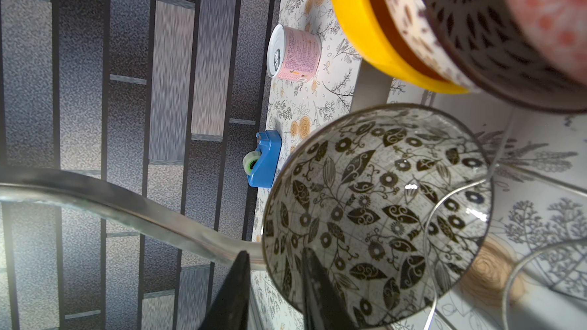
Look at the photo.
Sideways move to line up with the leaf-patterned bowl near (382, 210), please. Report lengths in millimetres. Roughly is fine.
Answer: Around 75 millimetres right.
For the yellow bowl near (357, 4), give the up-or-down offset from the gripper's boresight in the wrist image. Report lengths in millimetres. Roughly is fine.
Answer: Roughly 92 millimetres up.
Which way is the yellow bowl near (357, 4) from the fingertips, left or right, and how far in millimetres? Roughly is fine.
Answer: 30 millimetres right, roughly.
